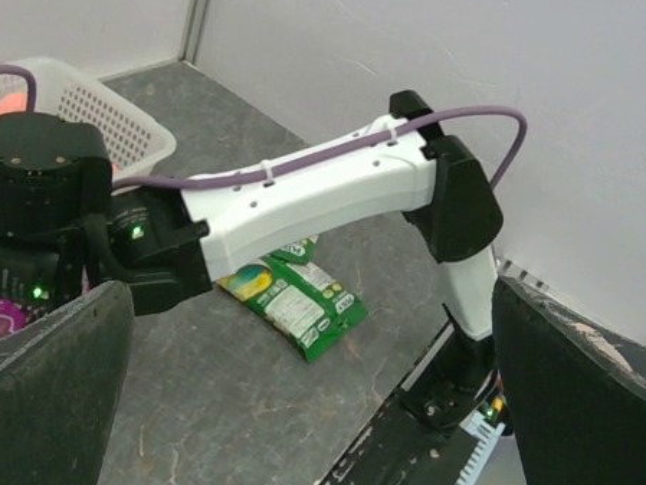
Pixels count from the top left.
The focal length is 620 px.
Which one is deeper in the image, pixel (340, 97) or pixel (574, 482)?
pixel (340, 97)
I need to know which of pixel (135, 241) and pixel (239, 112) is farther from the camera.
pixel (239, 112)
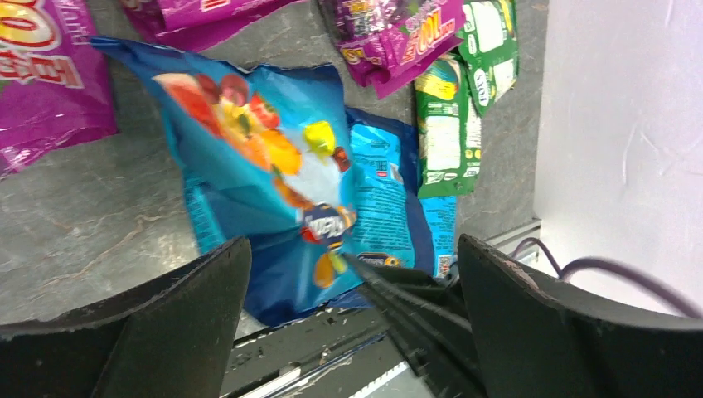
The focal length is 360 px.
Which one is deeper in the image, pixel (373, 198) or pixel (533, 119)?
pixel (533, 119)
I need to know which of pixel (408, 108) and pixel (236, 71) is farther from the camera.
pixel (408, 108)
